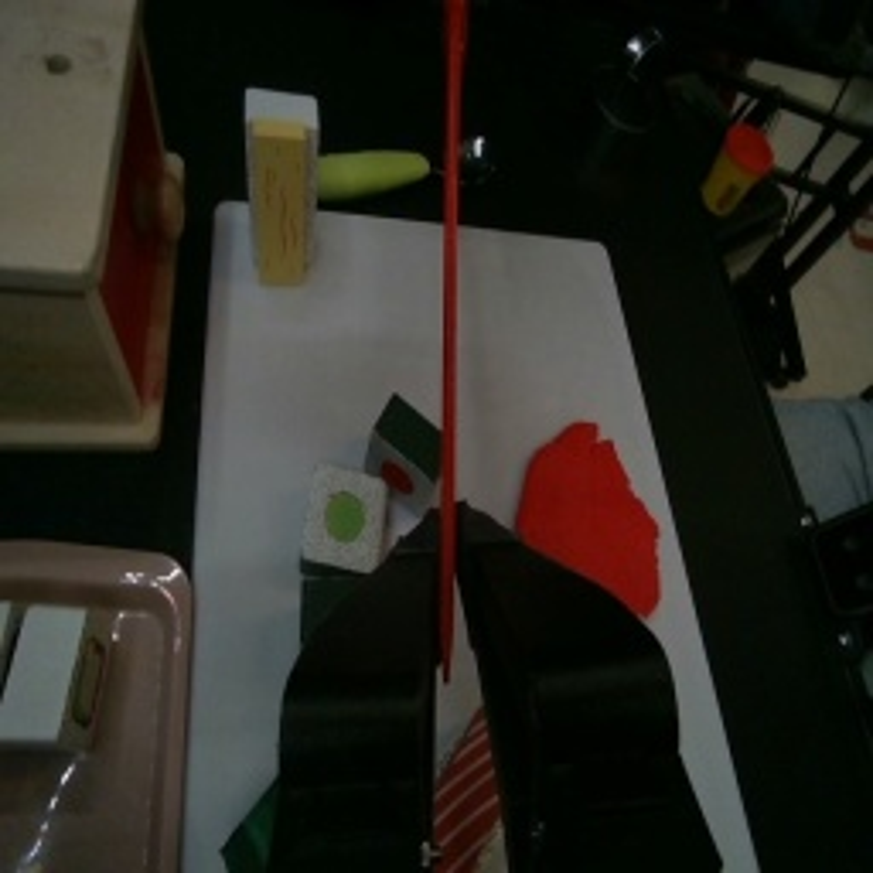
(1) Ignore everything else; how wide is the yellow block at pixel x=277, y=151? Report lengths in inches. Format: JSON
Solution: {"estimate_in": 1.0}
